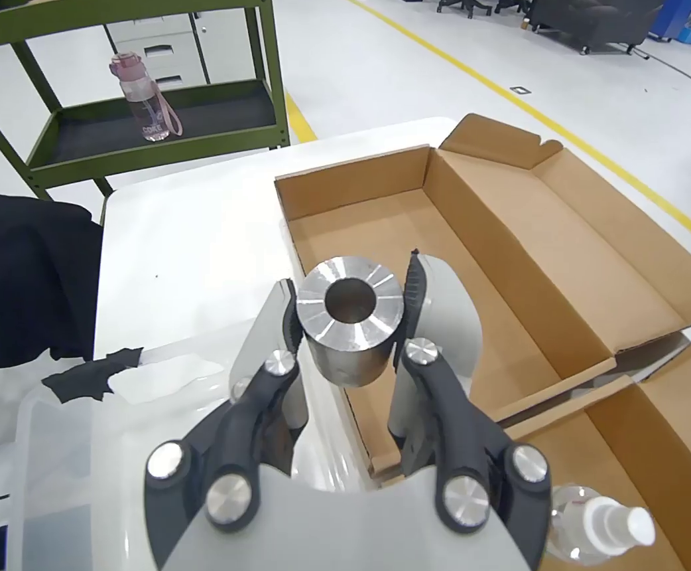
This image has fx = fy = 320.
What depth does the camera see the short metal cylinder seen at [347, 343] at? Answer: About 104 mm.
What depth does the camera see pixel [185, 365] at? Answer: About 243 mm.
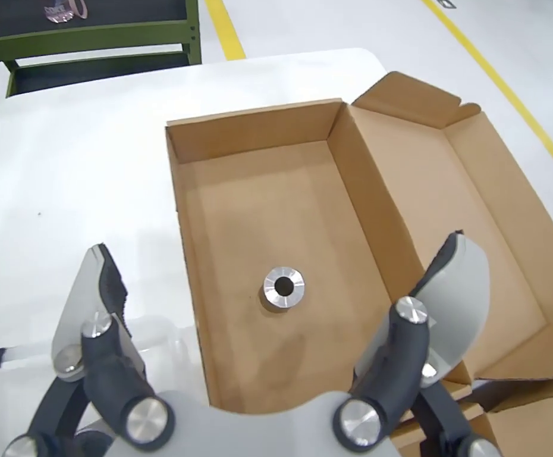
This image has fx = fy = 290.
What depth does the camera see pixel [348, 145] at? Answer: About 342 mm.
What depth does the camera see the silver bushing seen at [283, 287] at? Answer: About 262 mm.
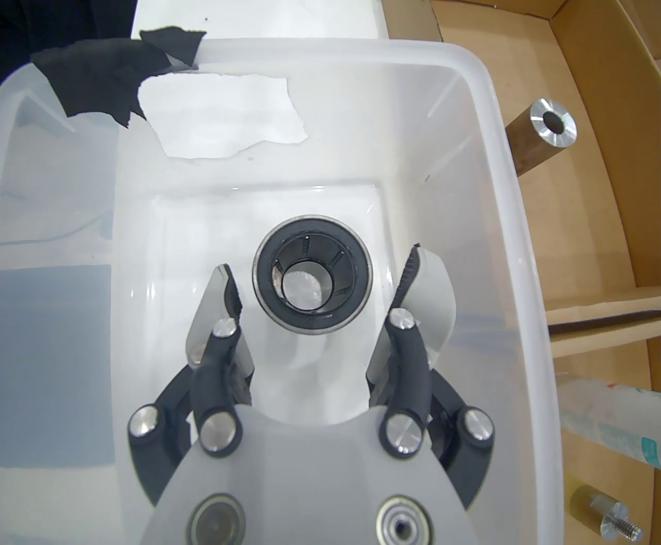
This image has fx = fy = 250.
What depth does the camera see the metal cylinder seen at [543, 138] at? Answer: About 147 mm.
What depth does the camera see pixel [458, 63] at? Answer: About 97 mm.
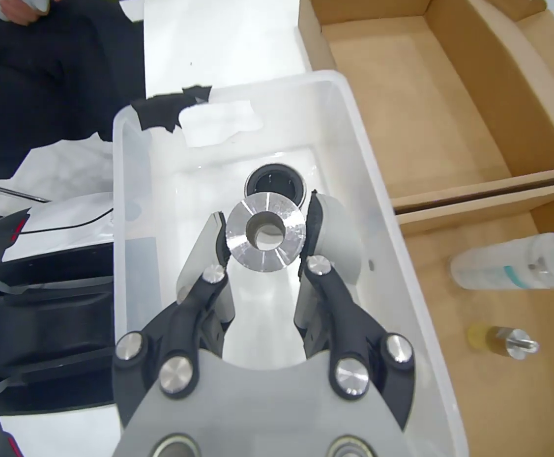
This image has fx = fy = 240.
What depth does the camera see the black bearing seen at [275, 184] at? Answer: About 210 mm.
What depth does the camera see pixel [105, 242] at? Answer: About 491 mm.
